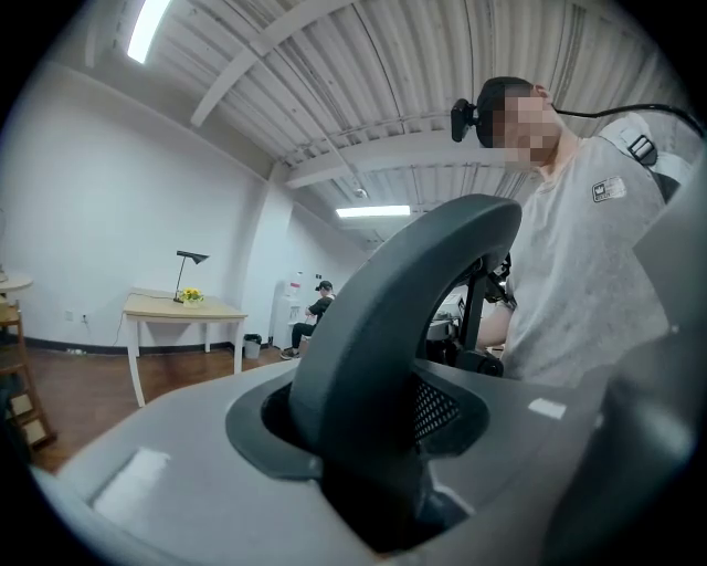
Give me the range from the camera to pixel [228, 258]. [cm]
192.2
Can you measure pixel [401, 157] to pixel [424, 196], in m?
1.313
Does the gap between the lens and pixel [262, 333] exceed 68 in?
Yes.
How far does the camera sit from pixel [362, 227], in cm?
372.4
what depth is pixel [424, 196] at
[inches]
103.0
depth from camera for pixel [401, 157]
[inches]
59.9
